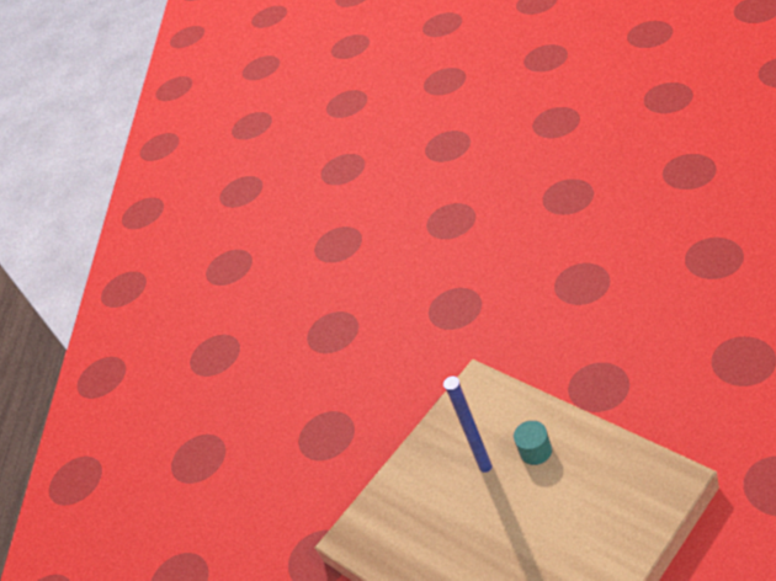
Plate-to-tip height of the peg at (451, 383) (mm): 44
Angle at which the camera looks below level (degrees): 44
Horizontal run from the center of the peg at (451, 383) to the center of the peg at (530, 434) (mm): 17
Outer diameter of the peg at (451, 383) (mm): 5
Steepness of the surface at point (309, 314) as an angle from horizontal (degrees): 0
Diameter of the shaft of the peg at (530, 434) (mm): 11
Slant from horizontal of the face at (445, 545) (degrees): 0
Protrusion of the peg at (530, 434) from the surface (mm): 9
